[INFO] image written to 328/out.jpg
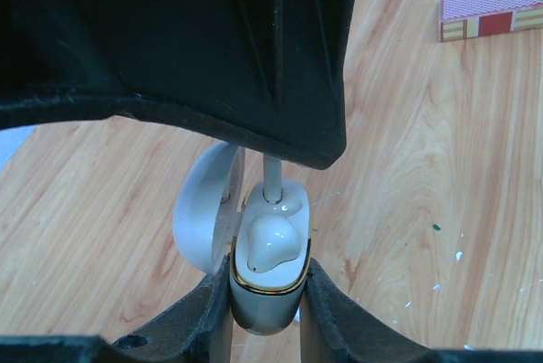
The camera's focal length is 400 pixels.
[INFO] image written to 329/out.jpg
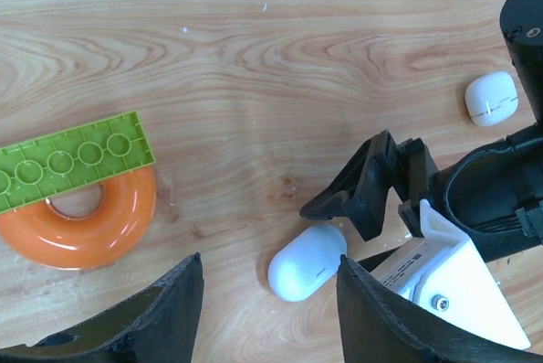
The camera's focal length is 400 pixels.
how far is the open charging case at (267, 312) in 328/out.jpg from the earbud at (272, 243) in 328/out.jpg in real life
0.8 in

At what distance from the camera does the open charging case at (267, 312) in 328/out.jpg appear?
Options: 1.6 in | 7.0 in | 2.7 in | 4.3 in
4.3 in

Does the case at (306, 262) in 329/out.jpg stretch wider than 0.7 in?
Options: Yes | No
Yes

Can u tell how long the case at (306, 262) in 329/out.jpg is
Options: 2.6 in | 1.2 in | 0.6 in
2.6 in

